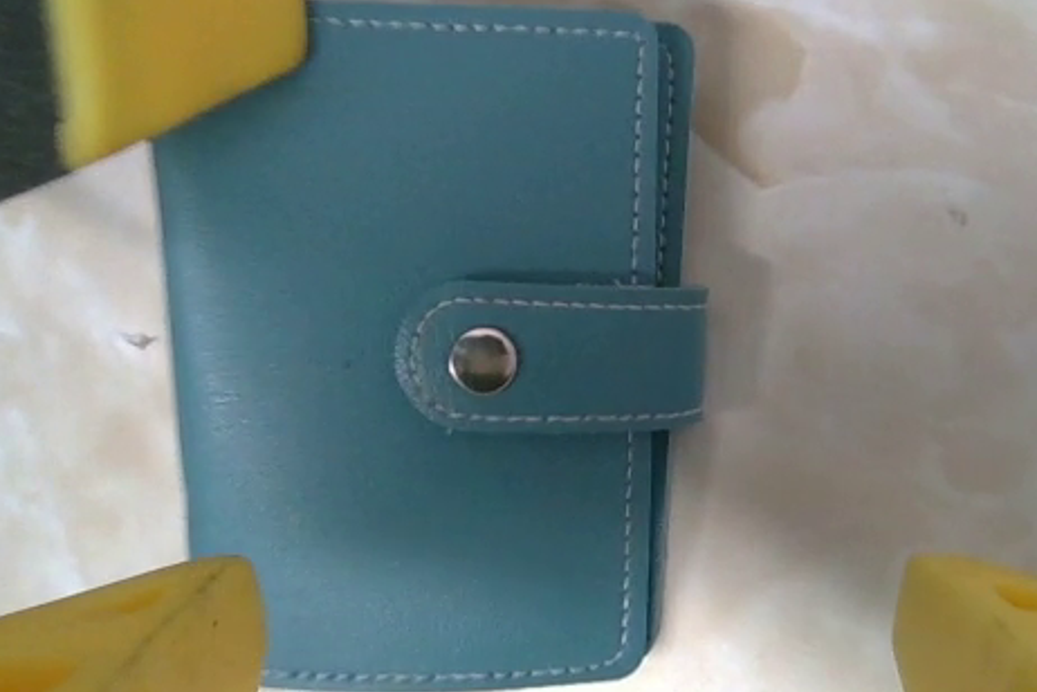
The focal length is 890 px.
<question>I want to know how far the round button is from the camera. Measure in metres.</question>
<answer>0.127</answer>
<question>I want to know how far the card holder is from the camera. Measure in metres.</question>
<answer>0.133</answer>
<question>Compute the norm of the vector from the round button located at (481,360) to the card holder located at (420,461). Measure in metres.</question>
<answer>0.020</answer>
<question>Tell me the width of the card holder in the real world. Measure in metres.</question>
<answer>0.079</answer>
